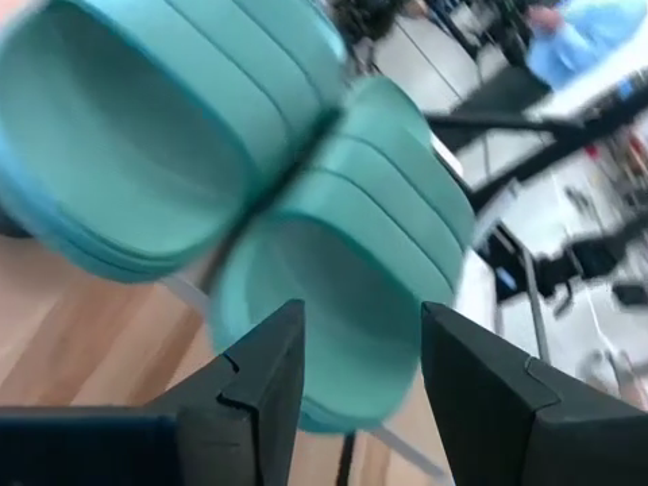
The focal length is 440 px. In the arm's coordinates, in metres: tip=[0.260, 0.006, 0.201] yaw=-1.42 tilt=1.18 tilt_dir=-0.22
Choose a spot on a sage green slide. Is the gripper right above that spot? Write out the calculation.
Sage green slide: pixel (351, 249)
Spot straight below the gripper: (81, 479)
Gap right in the picture ~ 0.020 m
Gap up in the picture ~ 0.050 m
Picture right, in the arm's axes = (cos(yaw), sin(yaw)) = (cos(-1.42), sin(-1.42)) = (0.150, -0.989)
Picture up, in the arm's axes = (-sin(yaw), cos(yaw)) = (0.989, 0.150)
Move = gap right * picture right + gap up * picture up = 0.020 * (0.150, -0.989) + 0.050 * (0.989, 0.150) = (0.052, -0.012) m
Target = tip + move = (0.260, 0.006) + (0.052, -0.012) = (0.312, -0.006) m
Distance to move = sqrt(0.052**2 + (-0.012)**2) = 0.053 m
Lined up (within 0.02 m)? 0.053 >= 0.02, so no
